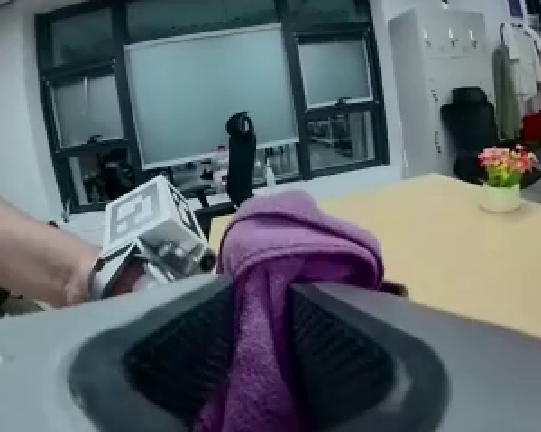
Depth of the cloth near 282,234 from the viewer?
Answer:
0.108 m
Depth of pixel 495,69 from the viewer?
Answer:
2.061 m
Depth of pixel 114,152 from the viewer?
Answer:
2.337 m
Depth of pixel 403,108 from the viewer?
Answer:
2.206 m
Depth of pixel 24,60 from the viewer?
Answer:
1.678 m
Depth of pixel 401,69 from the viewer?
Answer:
2.045 m
